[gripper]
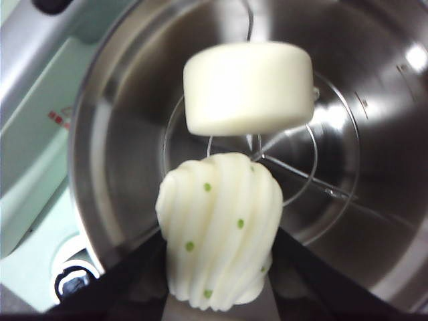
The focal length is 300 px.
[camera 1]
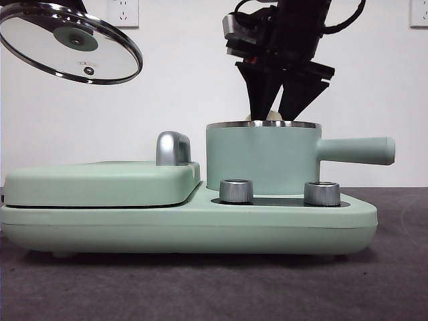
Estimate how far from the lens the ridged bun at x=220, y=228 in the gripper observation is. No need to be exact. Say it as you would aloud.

Nine centimetres.

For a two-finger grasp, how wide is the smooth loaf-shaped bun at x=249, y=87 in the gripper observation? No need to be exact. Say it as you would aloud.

Four centimetres.

